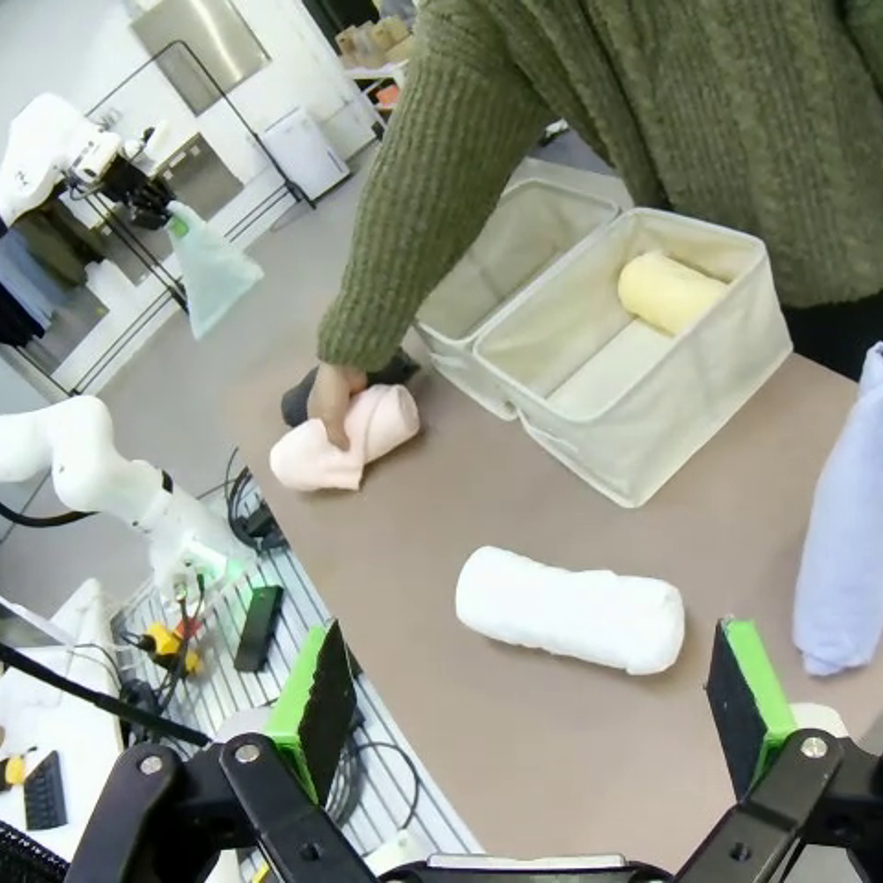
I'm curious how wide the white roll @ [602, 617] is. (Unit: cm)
Close to 7.5 cm.

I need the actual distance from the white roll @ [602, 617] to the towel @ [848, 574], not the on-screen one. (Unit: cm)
20.8 cm

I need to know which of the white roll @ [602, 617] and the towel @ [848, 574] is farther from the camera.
I'd go with the white roll.

